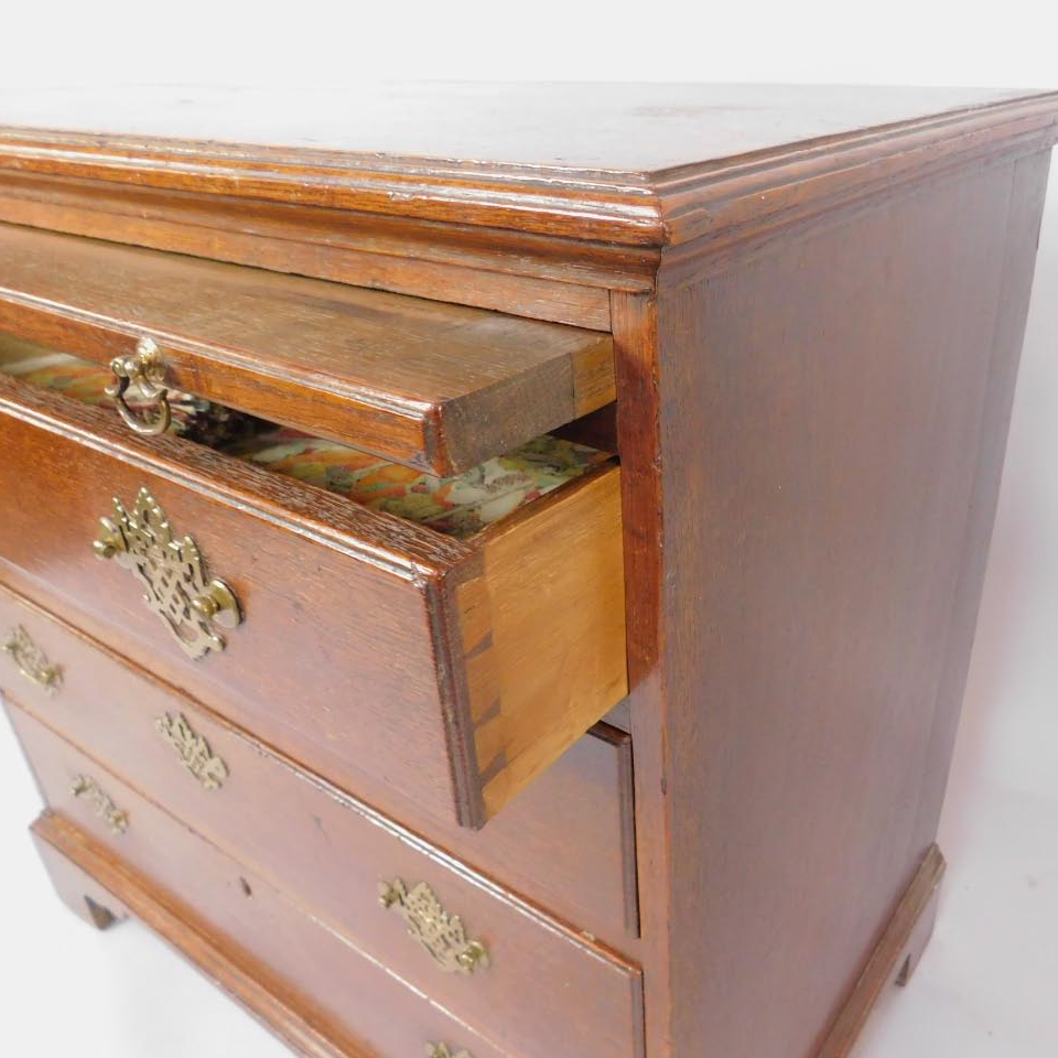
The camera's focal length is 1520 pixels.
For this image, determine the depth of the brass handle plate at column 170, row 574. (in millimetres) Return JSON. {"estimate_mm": 646}
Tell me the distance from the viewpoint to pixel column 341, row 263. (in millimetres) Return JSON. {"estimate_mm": 633}
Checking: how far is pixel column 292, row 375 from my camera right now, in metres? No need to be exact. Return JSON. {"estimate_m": 0.55}
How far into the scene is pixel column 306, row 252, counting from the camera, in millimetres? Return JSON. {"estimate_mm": 643}
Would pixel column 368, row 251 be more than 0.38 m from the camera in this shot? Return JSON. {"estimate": true}
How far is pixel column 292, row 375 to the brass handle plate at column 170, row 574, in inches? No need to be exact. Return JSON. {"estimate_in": 6}
